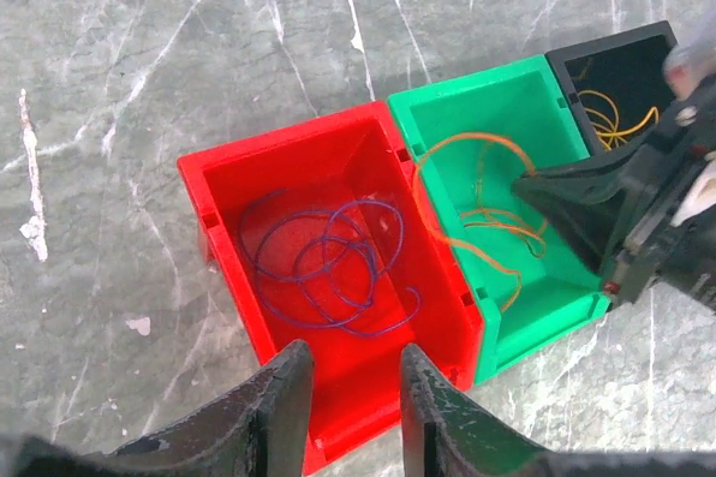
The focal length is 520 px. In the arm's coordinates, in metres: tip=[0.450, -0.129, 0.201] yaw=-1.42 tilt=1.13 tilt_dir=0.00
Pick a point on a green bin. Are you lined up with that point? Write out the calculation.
Green bin: at (506, 101)
Spot straight below the gripper: (273, 379)
Error right in the image ≈ 0.144 m
Error up in the image ≈ 0.193 m
Image right, in the arm's axes = (cos(yaw), sin(yaw)) = (cos(-1.42), sin(-1.42)) = (0.150, -0.989)
Image up, in the arm's axes = (-sin(yaw), cos(yaw)) = (0.989, 0.150)
Move = error right × image right + error up × image up = 0.144 × (0.150, -0.989) + 0.193 × (0.989, 0.150) = (0.212, -0.113) m
Goal = tip + move = (0.450, -0.129) + (0.212, -0.113) = (0.662, -0.242) m
Distance to move = √(0.212² + (-0.113)²) = 0.240 m
Lined up (within 0.02 m)? 0.240 ≥ 0.02, so no
